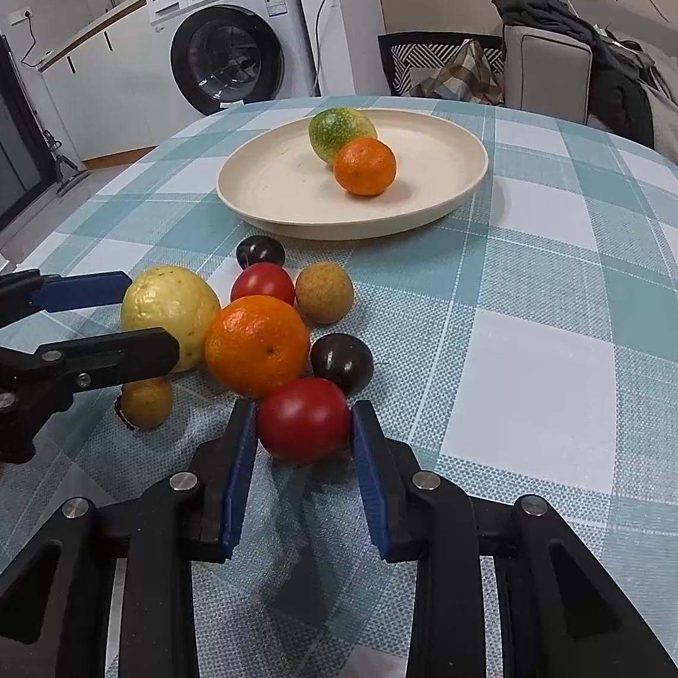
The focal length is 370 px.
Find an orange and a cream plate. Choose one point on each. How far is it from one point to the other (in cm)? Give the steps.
Orange: pixel (256, 340), depth ≈ 13.4 cm
Cream plate: pixel (273, 179), depth ≈ 27.9 cm
Gap in the image plane ≈ 12.3 cm
Depth gap = 27.9 - 13.4 = 14.5 cm
Straight-line distance = √(gap in the image plane² + depth gap²) = √(12.3² + 14.5²) = 19.0 cm
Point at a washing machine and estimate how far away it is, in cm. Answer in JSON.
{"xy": [230, 26], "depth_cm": 97.2}
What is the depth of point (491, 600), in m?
0.083
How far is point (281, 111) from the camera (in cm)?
43.1
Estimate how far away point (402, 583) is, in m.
0.096
